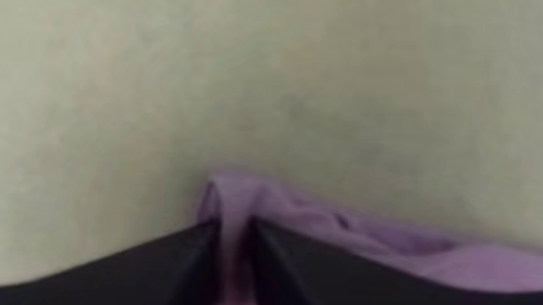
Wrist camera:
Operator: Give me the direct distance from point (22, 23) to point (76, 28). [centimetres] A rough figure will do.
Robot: roughly 2 cm
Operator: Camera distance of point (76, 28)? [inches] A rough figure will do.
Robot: roughly 5 in
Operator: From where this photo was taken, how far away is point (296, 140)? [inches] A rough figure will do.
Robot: roughly 6 in
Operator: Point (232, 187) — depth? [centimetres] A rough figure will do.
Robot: roughly 12 cm
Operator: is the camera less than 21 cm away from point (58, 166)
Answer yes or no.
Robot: yes
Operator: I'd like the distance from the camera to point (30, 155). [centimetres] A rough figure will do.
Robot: roughly 12 cm
